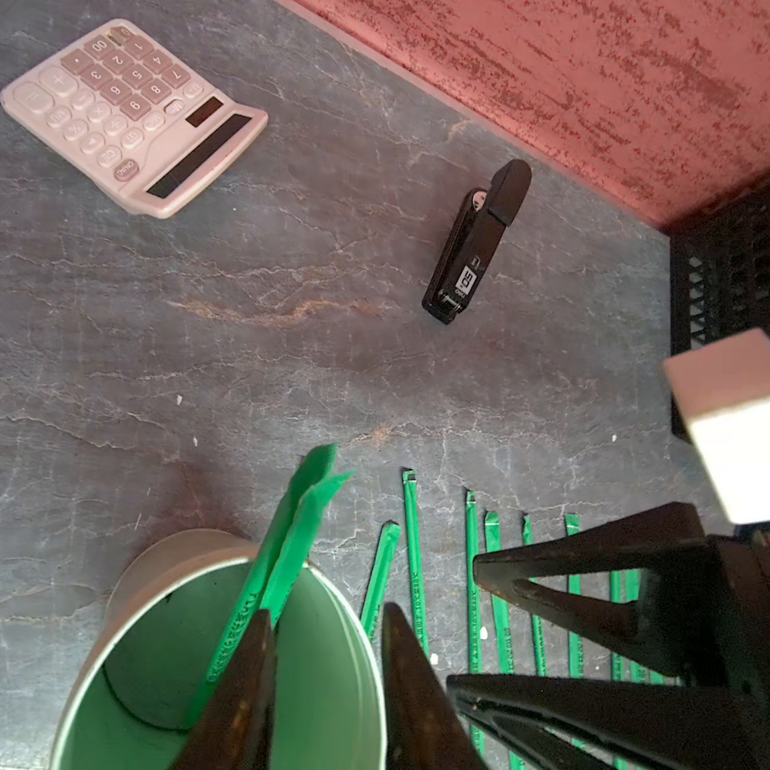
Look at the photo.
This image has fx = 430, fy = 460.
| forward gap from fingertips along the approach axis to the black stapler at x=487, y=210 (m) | 0.342 |
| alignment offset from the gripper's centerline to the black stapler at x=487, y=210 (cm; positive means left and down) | -14.2, -4.2 |
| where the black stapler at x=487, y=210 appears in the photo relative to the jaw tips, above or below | above |
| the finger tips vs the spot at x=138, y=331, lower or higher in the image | lower |
